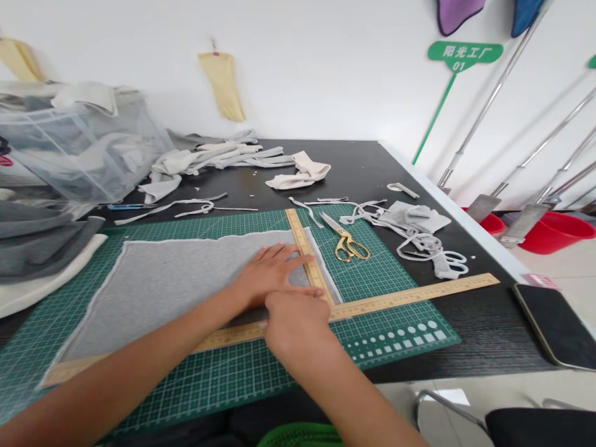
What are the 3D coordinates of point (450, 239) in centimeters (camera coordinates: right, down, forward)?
(36.9, 5.3, 48.7)

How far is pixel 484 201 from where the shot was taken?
4.121ft

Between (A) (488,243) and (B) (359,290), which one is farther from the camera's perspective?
(A) (488,243)

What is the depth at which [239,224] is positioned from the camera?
0.548 metres

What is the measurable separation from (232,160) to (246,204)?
14.12 inches

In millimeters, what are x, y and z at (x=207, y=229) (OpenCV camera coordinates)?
(-212, 20, 541)

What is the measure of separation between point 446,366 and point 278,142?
1278 mm

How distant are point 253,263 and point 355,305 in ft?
0.658

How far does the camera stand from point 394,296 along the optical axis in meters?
0.350

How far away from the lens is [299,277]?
40.0 centimetres

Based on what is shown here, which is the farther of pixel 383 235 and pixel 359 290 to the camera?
pixel 383 235

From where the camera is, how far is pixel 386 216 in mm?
551

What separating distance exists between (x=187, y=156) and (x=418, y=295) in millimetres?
878

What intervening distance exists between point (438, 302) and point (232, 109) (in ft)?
4.042

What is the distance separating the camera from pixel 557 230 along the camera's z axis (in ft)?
4.153

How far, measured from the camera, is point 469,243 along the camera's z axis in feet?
1.537

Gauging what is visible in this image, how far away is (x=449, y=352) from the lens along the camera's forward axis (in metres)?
0.281

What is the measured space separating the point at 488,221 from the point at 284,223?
1547 millimetres

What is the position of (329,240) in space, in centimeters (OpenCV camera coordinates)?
(7.1, 5.0, 48.3)

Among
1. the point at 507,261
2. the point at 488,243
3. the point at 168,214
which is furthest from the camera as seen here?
the point at 168,214

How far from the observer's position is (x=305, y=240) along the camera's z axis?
47.9 centimetres

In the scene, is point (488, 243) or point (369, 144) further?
point (369, 144)

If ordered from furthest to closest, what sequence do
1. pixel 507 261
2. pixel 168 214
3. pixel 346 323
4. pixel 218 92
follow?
1. pixel 218 92
2. pixel 168 214
3. pixel 507 261
4. pixel 346 323
